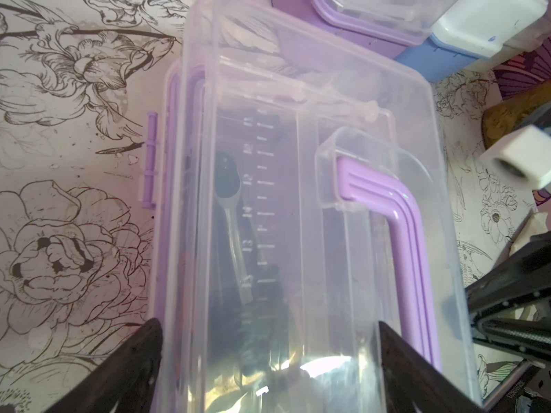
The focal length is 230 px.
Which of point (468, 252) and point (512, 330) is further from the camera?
point (468, 252)

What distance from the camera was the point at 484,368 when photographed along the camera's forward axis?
12.59 inches

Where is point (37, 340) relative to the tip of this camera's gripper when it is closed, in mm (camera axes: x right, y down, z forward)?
(-144, 29, 42)

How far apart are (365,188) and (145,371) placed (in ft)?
0.365

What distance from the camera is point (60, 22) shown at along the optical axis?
0.170 meters

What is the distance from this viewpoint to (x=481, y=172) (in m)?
0.405

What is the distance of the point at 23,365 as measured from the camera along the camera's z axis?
0.440 feet

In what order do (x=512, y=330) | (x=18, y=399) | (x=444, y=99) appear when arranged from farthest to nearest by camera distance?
(x=444, y=99) > (x=512, y=330) > (x=18, y=399)

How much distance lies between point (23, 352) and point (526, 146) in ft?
1.071

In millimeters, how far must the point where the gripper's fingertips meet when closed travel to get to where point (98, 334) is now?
132

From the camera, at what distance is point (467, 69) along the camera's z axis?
0.440 meters

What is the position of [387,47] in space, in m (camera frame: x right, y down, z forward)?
(0.122, -0.163, 0.255)

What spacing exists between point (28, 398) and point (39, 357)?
0.067ft

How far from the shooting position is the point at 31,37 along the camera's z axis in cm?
16.0

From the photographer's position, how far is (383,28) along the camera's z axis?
0.225 m

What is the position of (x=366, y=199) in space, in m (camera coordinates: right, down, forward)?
(0.042, -0.003, 0.109)

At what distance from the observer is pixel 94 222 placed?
16.0cm

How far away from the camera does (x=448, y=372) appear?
19.0 cm

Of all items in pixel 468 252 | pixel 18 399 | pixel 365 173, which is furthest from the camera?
pixel 468 252

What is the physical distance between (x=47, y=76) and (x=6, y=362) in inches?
6.99

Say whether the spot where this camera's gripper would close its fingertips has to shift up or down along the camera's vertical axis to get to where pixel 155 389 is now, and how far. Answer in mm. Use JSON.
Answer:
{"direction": "down", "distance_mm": 19}

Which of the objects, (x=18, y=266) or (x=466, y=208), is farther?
(x=466, y=208)

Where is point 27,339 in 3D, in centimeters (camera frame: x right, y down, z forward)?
(-15.1, 7.6, 13.6)

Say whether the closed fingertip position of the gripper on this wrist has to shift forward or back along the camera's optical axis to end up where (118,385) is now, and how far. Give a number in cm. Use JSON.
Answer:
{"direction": "back", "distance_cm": 2.8}

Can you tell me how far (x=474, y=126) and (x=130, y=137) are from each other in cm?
53.3

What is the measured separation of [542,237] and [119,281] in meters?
0.309

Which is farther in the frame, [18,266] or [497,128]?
[497,128]
